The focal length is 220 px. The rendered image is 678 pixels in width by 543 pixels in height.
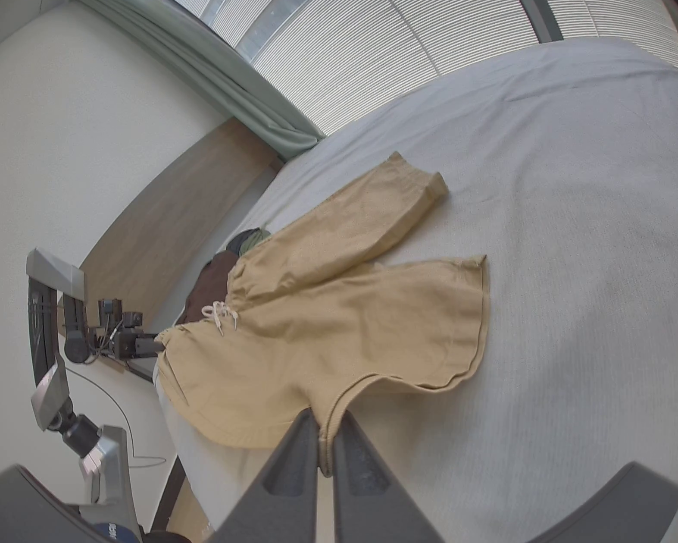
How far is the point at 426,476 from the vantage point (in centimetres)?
10.6

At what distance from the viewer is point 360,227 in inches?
12.74

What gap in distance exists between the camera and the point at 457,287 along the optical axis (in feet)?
0.568

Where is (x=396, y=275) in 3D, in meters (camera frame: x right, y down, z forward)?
(0.055, 0.004, 0.211)

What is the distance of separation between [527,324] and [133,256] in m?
1.189

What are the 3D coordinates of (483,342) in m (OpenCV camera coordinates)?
(0.106, 0.049, 0.141)

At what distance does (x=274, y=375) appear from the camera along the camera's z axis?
0.764ft

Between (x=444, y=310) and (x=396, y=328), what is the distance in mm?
42

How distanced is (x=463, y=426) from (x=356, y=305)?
143mm

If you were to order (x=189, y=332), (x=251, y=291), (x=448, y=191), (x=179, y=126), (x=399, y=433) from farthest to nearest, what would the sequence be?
1. (x=179, y=126)
2. (x=251, y=291)
3. (x=189, y=332)
4. (x=448, y=191)
5. (x=399, y=433)

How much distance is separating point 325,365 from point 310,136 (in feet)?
4.388

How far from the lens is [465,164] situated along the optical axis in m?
0.280

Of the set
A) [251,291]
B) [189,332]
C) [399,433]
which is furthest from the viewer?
[251,291]

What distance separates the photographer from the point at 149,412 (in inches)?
27.22

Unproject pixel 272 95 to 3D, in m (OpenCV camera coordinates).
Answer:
(-0.349, -0.984, 1.033)

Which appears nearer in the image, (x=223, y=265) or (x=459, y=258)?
(x=459, y=258)

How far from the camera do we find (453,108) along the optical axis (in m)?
0.437

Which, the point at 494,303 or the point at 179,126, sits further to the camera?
the point at 179,126

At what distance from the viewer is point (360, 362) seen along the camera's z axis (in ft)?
0.604

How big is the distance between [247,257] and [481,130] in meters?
0.517

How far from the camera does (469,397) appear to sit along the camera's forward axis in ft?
0.413

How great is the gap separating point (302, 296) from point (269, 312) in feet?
0.188

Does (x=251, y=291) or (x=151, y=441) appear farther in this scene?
(x=151, y=441)
